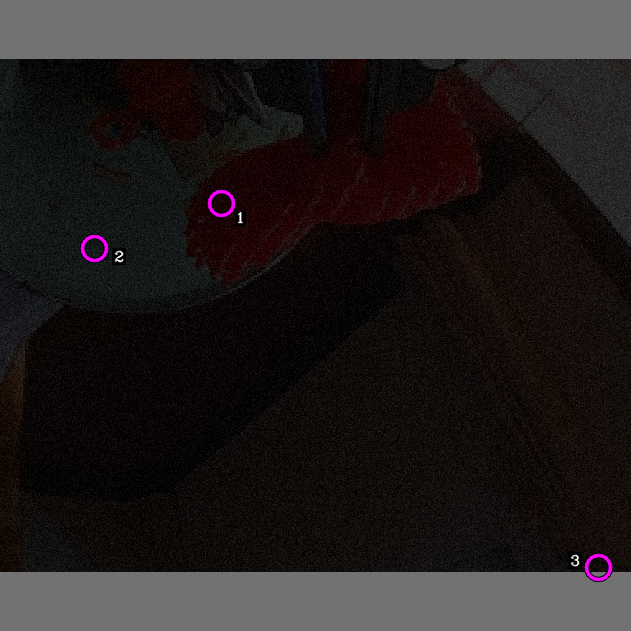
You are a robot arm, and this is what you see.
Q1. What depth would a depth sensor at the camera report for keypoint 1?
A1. 0.145 meters

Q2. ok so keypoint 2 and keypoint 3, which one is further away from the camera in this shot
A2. keypoint 3

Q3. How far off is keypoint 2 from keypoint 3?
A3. 0.874 meters

